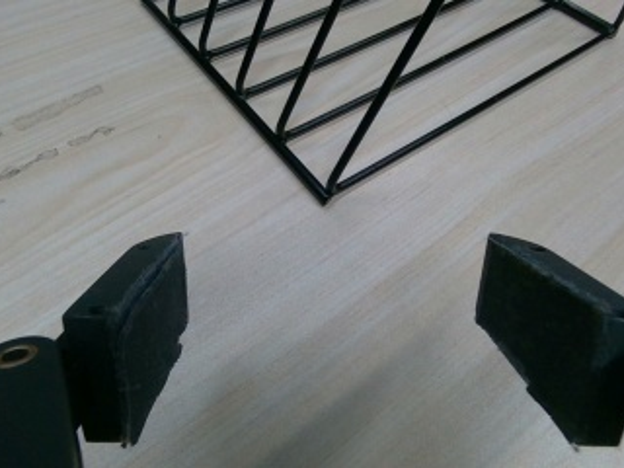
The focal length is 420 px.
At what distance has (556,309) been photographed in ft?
0.25

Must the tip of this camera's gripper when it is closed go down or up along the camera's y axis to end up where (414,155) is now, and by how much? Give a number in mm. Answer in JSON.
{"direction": "up", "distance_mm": 40}

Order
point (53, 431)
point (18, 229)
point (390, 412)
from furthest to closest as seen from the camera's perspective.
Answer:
point (18, 229), point (390, 412), point (53, 431)

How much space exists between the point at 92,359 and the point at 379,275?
0.331 feet

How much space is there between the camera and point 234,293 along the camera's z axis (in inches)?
5.53

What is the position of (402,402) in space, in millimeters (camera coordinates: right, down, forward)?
(27, 50, 126)

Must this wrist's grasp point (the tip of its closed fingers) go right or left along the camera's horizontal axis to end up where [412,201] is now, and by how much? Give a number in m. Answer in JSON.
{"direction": "right", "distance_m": 0.033}

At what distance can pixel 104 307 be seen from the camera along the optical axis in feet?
0.21

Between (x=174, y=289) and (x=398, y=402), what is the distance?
7.7 centimetres

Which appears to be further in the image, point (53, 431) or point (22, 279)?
point (22, 279)

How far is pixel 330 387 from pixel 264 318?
0.03 meters

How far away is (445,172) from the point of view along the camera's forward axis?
0.17 m

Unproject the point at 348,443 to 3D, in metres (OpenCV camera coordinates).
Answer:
(0.010, 0.059, 0.119)

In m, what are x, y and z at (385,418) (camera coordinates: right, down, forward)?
(0.021, 0.053, 0.123)

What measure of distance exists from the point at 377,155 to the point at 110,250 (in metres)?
0.11

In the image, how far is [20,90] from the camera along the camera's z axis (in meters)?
0.18

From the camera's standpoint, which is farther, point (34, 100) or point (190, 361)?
point (34, 100)

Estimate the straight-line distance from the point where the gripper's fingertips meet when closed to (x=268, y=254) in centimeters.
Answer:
4.1

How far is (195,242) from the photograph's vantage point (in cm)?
14.9

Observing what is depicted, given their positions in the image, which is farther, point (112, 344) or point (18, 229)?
point (18, 229)

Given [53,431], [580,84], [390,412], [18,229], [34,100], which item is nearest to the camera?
[53,431]

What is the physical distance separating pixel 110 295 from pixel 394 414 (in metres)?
0.09

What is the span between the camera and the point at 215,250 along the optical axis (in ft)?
0.49

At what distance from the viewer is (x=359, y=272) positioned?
0.15 m

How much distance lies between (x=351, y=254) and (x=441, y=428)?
0.06 meters

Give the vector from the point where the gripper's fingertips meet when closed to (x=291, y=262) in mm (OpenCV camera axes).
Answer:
(-13, 2, 34)

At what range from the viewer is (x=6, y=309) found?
0.13 meters
